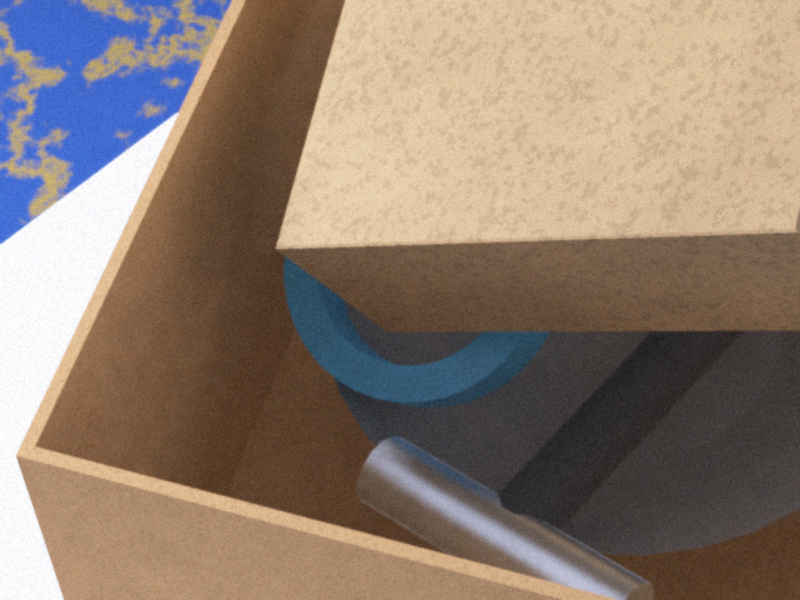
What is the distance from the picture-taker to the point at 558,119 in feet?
2.304

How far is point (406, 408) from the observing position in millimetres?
851

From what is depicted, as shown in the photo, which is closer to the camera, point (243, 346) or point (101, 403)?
point (101, 403)

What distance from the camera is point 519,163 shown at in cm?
70.3

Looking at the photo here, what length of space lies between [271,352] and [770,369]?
0.214m

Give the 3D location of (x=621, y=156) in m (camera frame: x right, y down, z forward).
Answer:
(0.067, -0.044, 0.682)

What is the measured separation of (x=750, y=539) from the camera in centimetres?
91.4

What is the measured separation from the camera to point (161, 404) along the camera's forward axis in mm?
815

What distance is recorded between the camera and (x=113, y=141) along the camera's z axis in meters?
2.178

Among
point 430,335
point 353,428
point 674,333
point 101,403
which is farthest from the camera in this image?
point 353,428

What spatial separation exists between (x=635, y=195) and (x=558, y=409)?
0.665 feet

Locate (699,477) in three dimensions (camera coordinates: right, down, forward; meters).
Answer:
(0.112, 0.066, 0.837)

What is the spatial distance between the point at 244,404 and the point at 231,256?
92 mm

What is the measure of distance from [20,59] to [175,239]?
1504 mm

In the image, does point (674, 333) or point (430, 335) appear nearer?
point (674, 333)

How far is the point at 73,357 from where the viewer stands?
714 mm

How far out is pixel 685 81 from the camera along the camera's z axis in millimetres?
681

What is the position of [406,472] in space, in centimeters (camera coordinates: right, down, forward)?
(0.2, 6.0, 78.6)

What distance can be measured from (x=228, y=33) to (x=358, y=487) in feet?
0.547

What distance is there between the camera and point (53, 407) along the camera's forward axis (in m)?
0.704

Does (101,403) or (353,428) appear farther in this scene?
(353,428)

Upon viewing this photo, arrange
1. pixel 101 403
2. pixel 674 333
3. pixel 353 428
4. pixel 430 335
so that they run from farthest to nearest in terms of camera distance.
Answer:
pixel 353 428, pixel 430 335, pixel 674 333, pixel 101 403

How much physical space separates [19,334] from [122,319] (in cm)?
25.0
